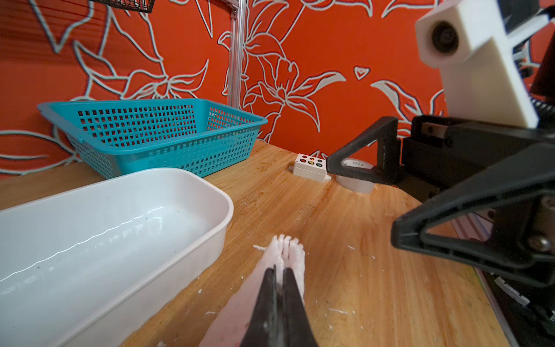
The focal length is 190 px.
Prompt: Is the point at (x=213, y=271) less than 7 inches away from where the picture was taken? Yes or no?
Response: No

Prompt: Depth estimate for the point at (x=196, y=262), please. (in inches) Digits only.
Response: 8.0

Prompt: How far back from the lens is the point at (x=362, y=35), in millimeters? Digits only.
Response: 536

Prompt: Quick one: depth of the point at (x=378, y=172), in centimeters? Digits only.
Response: 18.9

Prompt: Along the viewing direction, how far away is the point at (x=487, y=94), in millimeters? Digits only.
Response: 122

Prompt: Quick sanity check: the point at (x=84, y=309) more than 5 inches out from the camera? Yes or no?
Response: Yes

